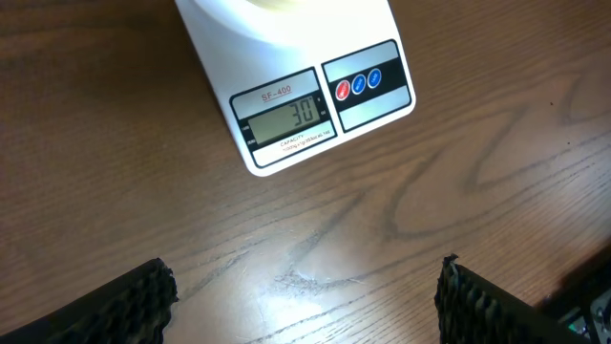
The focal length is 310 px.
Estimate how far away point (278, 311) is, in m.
0.25
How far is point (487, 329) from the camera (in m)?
0.08
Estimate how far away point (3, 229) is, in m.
0.20
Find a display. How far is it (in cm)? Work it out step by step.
Location: (296, 115)
Endpoints: (252, 132), (316, 107)
Span in pixels = √((316 − 252)² + (132 − 107)²) = 69 px
Real span ≈ 5.1 cm
Depth = focal length × real span / span in pixels = 310 × 5.1 / 69 = 22.9 cm
